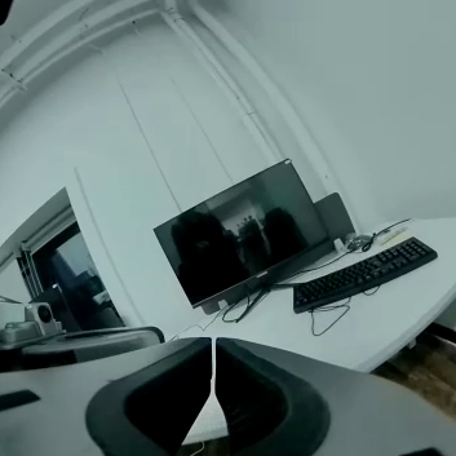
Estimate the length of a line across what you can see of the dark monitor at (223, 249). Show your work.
Real span ≈ 62.7 cm
Opposite edges: (175, 274), (313, 203)
Span in pixels = √((313 - 175)² + (274 - 203)²) = 155 px
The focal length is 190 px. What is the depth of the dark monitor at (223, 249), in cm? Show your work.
Distance from the camera = focal length · real span / span in pixels = 190 · 62.7 / 155 = 76.9 cm
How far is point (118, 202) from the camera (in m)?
1.02
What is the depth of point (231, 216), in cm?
75.7
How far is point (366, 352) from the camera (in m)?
0.29
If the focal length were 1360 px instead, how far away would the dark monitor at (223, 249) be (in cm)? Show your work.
Distance from the camera = focal length · real span / span in pixels = 1360 · 62.7 / 155 = 550.1 cm
